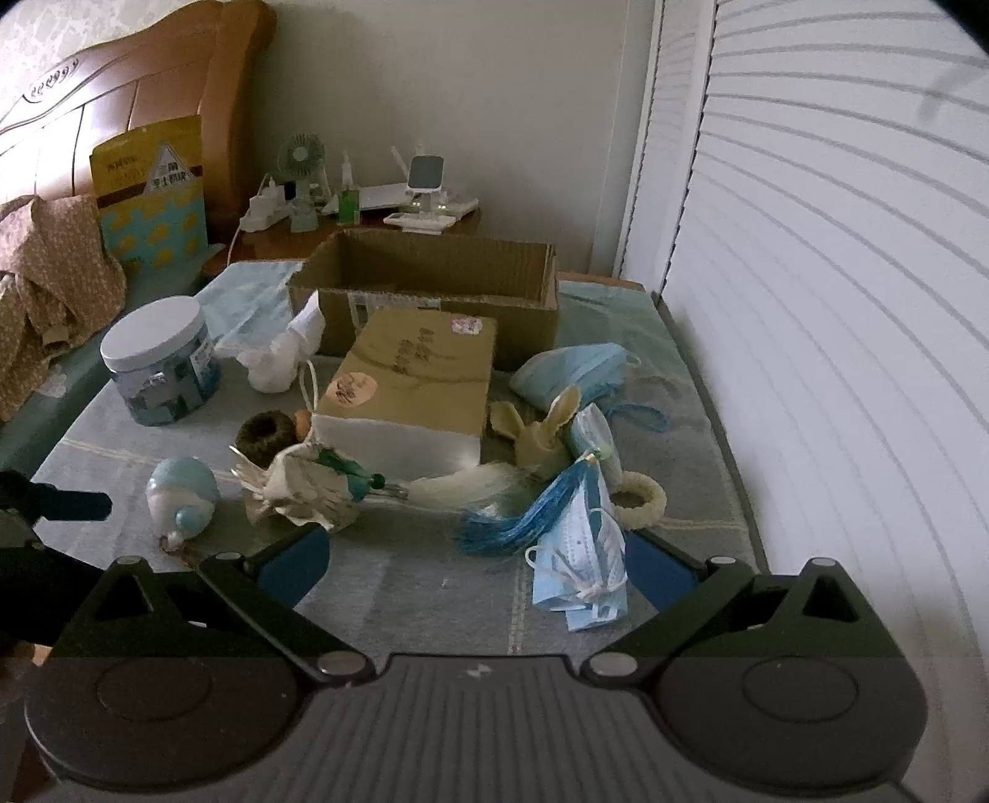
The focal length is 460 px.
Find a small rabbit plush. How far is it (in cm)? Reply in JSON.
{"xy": [541, 449], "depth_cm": 28.2}
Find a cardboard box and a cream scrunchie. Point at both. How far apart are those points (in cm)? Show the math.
Cardboard box: at (403, 403), depth: about 25.3 cm
Cream scrunchie: at (650, 503), depth: about 26.5 cm
Difference across the image: about 15.8 cm
Depth difference = 26.5 - 25.3 = 1.2 cm
Total distance = sqrt(difference across the image^2 + depth difference^2) = sqrt(15.8^2 + 1.2^2) = 15.8 cm
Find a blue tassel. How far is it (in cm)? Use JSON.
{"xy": [482, 533], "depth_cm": 25.8}
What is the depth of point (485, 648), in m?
0.210
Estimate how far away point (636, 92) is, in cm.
74.9
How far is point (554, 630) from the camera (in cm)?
21.8
